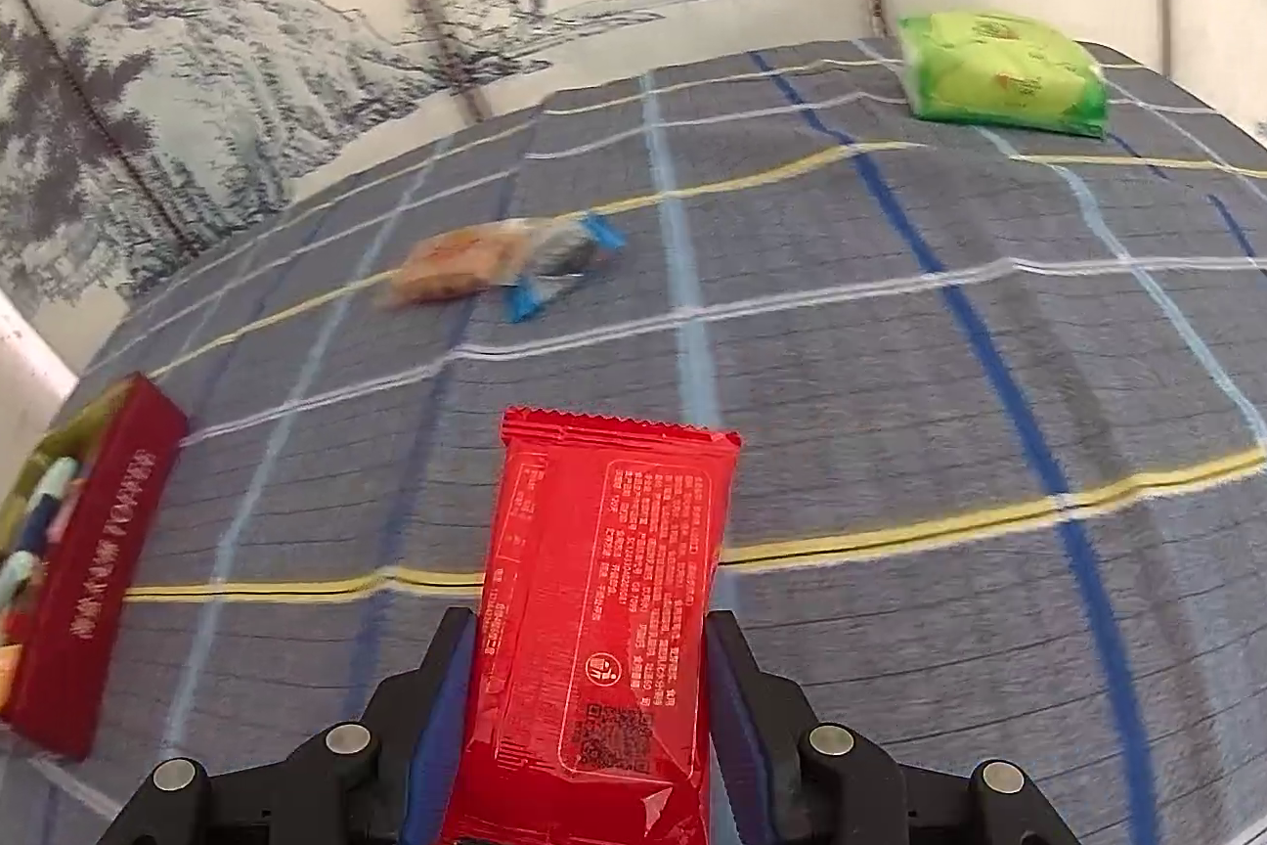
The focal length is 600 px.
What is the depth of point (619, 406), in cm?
21.0
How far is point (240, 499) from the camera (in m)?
0.256
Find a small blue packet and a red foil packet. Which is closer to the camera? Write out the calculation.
Small blue packet: at (575, 244), depth ≈ 25.7 cm
Red foil packet: at (586, 726), depth ≈ 10.4 cm
Depths: 10.4 < 25.7
Answer: red foil packet
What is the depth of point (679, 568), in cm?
12.3
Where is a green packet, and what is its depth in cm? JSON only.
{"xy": [972, 67], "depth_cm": 23.7}
